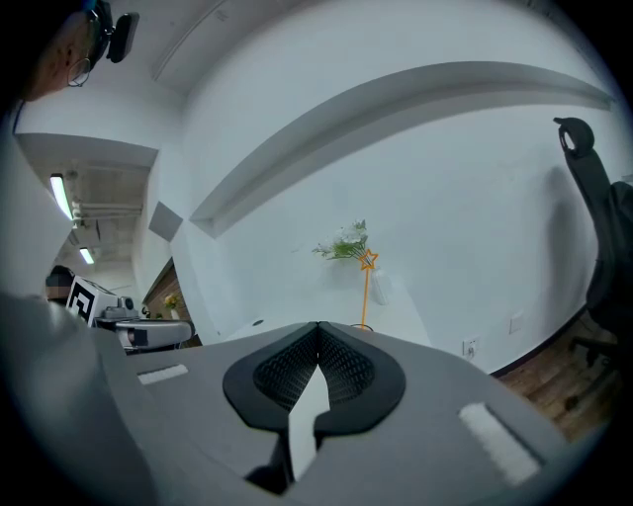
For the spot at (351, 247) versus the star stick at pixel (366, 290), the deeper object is the star stick at pixel (366, 290).
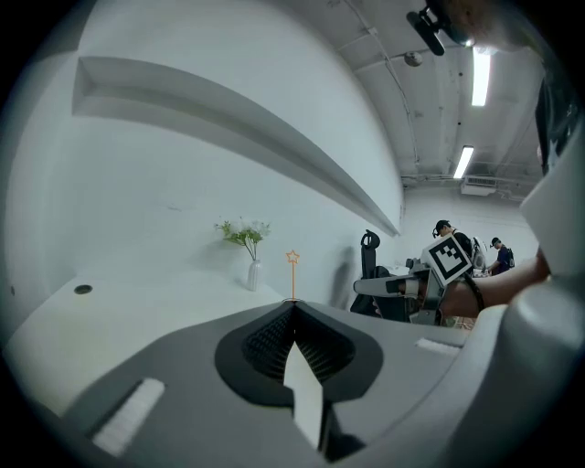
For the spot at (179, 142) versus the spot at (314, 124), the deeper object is the spot at (314, 124).
